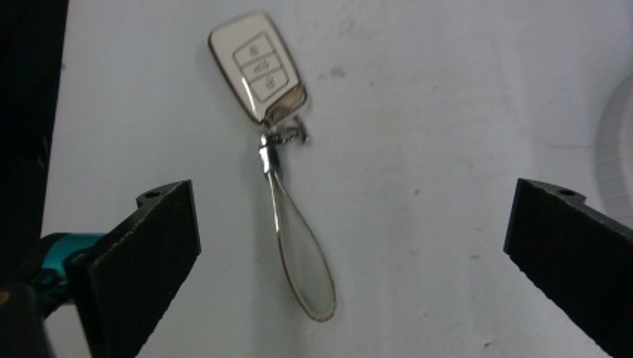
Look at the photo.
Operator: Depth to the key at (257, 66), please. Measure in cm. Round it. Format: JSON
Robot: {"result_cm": 19}
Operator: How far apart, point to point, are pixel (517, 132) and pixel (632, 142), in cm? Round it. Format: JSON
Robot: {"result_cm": 6}
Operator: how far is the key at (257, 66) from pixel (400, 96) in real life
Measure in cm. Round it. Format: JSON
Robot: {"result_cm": 9}
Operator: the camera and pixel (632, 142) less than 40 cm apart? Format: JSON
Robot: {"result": true}
